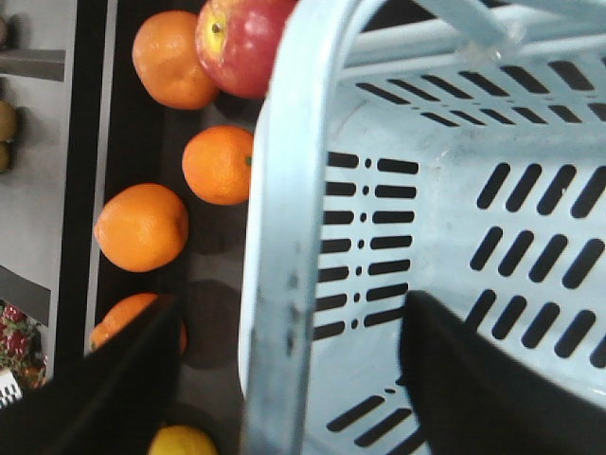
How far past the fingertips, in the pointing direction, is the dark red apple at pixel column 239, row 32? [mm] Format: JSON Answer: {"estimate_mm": 270}
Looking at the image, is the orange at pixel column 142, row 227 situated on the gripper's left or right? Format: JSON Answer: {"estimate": "left"}
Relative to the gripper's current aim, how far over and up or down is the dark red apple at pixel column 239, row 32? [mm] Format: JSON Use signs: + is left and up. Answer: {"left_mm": 35, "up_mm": 65}
